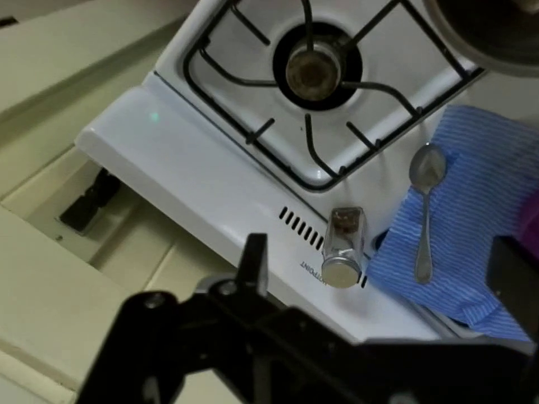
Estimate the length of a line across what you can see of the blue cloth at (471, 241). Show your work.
Actual size ≈ 25.4 cm
Opposite edges: (443, 314), (518, 123)
Size in pixels = √((518 - 443)² + (314 - 123)²) = 205 px
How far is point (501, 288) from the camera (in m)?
0.148
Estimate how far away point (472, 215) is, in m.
0.472
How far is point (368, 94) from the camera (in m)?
0.450
